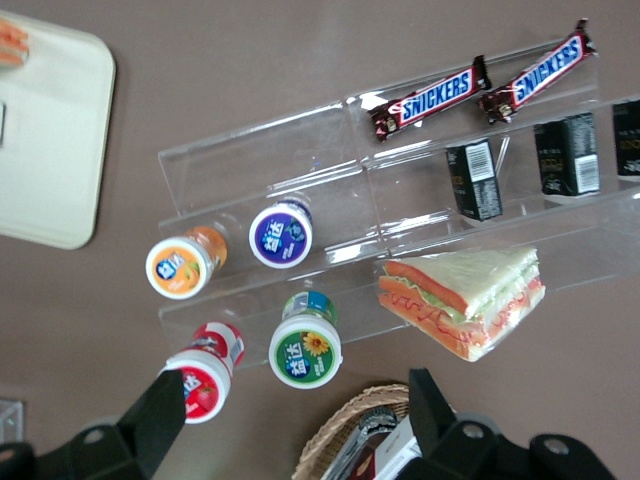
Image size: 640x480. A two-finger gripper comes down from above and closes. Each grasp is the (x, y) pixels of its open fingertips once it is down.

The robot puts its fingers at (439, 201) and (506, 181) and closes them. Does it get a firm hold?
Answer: Yes

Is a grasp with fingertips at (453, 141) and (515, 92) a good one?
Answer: No

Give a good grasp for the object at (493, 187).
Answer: [[438, 179], [502, 186]]

